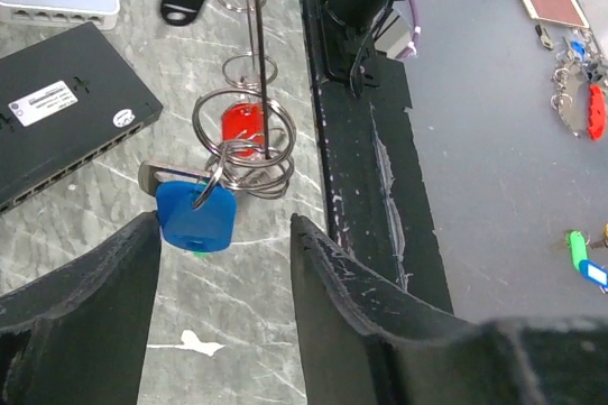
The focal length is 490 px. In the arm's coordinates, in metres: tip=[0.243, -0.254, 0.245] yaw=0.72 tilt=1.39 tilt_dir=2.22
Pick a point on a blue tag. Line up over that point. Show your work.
Blue tag: pixel (197, 228)
Where the gripper would land: (219, 229)
Error right in the picture ≈ -0.007 m
Error up in the picture ≈ 0.000 m
Picture right, in the arm's axes = (cos(yaw), sin(yaw)) = (cos(0.72), sin(0.72)) = (0.752, 0.659)
Picture up, in the arm's axes = (-sin(yaw), cos(yaw)) = (-0.659, 0.752)
Move = error right · picture right + error up · picture up = -0.007 · (0.752, 0.659) + 0.000 · (-0.659, 0.752) = (-0.005, -0.005) m
Goal = tip + move = (0.243, -0.254) + (-0.005, -0.005) = (0.238, -0.259) m
Distance to move = √((-0.005)² + (-0.005)²) = 0.007 m
Already lined up (within 0.02 m)? 0.007 < 0.02, so yes
